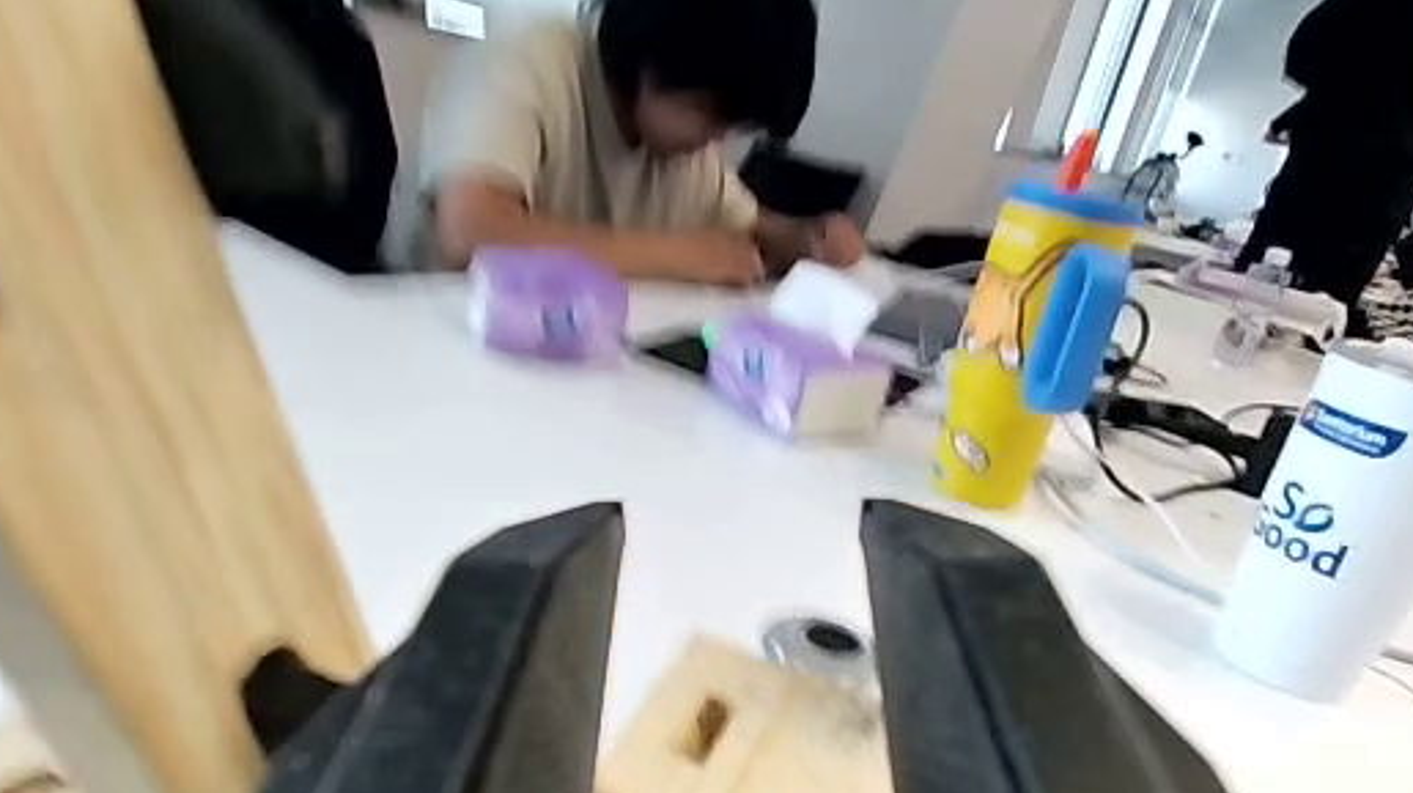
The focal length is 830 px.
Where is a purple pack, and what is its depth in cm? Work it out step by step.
Pixel: (550, 305)
Edge pixels: (474, 301), (627, 309)
Span in the image = sqrt((627 - 474)^2 + (309 - 301)^2) = 153 px
True span ≈ 12.4 cm
Distance = focal length * true span / span in the image = 830 * 12.4 / 153 = 67.3 cm
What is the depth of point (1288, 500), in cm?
41.2
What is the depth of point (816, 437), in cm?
63.3
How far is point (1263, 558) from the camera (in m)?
0.427
